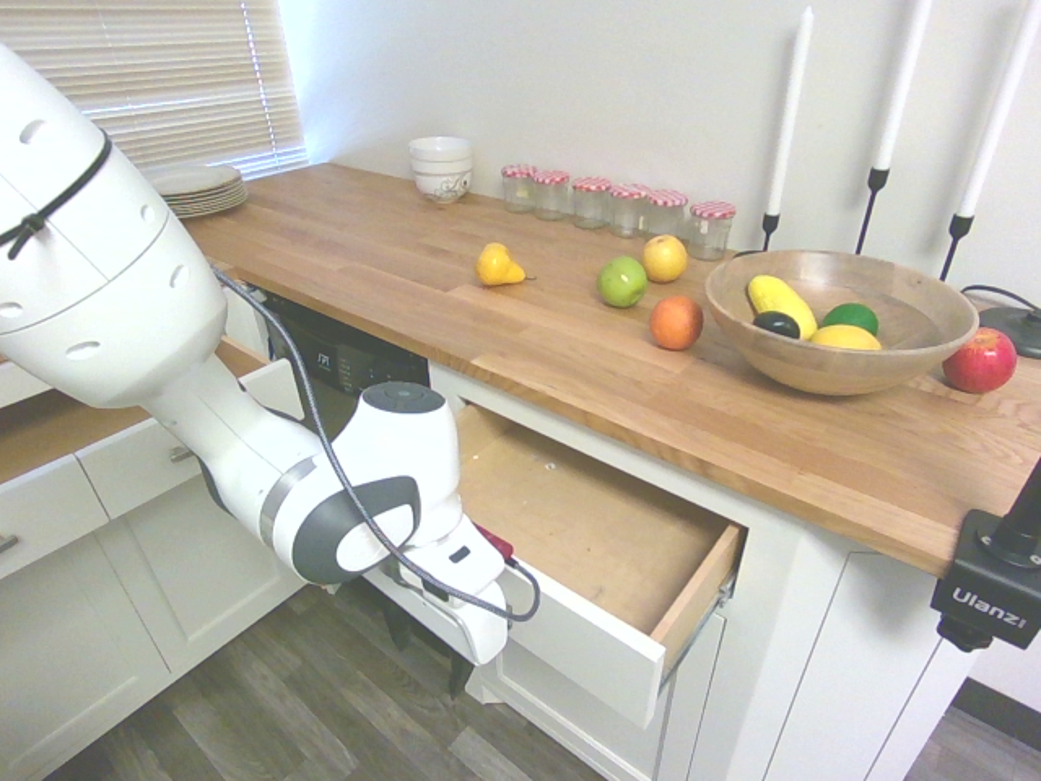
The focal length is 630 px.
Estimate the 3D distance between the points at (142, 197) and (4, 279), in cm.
7.1
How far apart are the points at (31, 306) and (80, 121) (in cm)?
8.9
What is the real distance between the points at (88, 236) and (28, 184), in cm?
2.8
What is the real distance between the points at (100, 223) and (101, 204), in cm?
0.9
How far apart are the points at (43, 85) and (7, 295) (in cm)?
9.4
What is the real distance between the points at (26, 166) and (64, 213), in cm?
2.1
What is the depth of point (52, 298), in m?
0.281
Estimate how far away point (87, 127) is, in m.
0.291
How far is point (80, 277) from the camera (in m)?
0.283
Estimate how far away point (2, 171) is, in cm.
25.5
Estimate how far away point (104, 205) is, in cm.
28.6
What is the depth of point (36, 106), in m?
0.267
